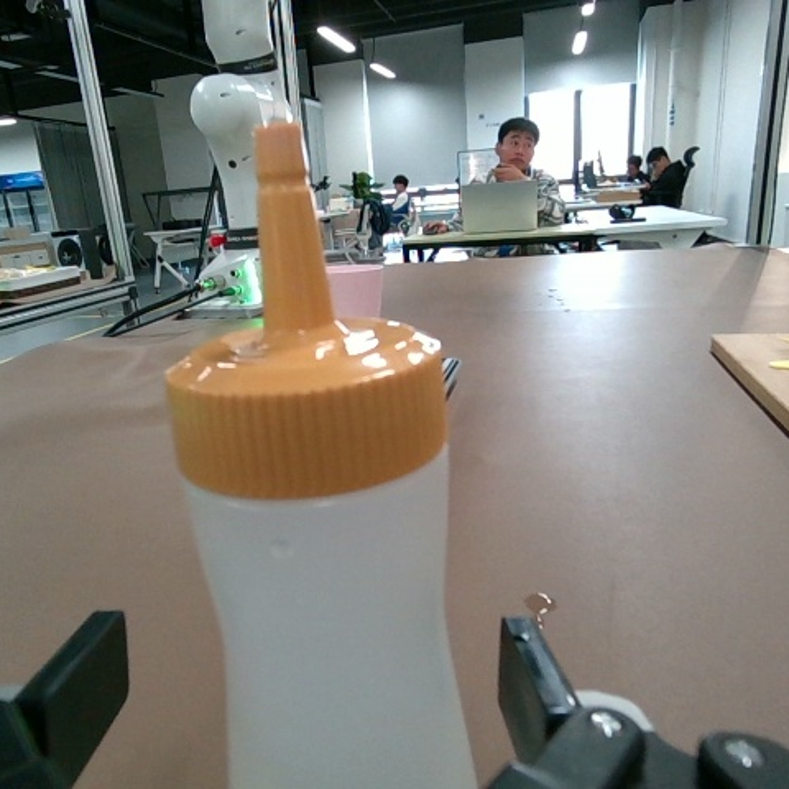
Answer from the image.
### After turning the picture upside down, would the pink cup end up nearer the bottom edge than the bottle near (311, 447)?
yes

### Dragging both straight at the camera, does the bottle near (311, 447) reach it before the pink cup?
yes

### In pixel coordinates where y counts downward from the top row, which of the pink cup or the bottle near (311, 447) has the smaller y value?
the pink cup

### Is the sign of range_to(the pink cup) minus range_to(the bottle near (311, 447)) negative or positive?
positive

